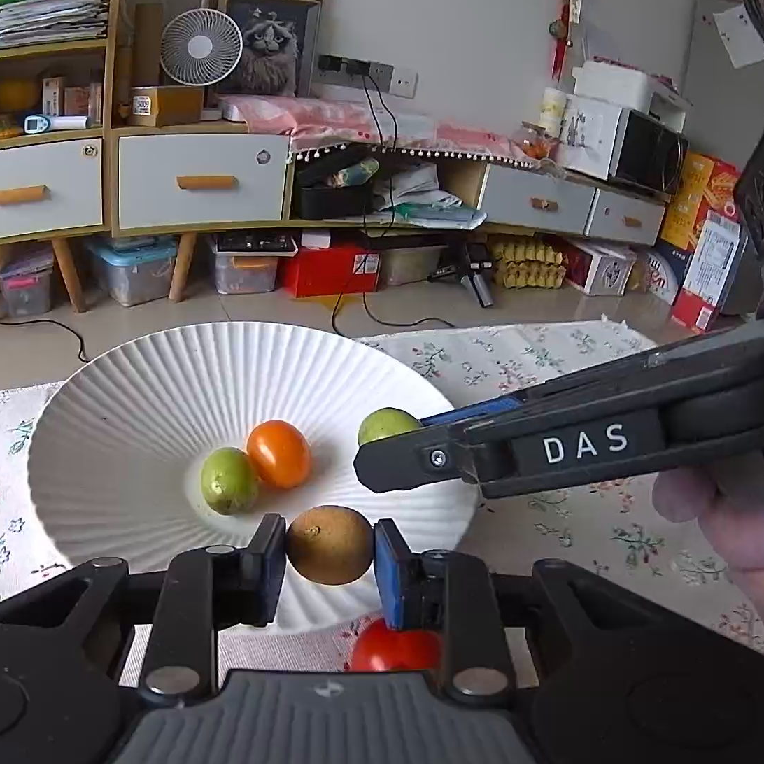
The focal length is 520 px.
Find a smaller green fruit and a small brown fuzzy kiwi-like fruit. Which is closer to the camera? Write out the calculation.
Smaller green fruit: pixel (229, 480), depth ≈ 22.8 cm
Small brown fuzzy kiwi-like fruit: pixel (330, 545), depth ≈ 13.9 cm
Compare the depths: 13.9 < 22.8
Closer: small brown fuzzy kiwi-like fruit
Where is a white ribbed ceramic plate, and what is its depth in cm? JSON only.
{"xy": [120, 419], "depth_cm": 25.3}
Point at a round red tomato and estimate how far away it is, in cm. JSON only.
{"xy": [394, 650], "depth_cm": 16.8}
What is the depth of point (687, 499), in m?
0.120
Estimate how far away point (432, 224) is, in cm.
119.1
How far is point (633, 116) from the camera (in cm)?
122.0
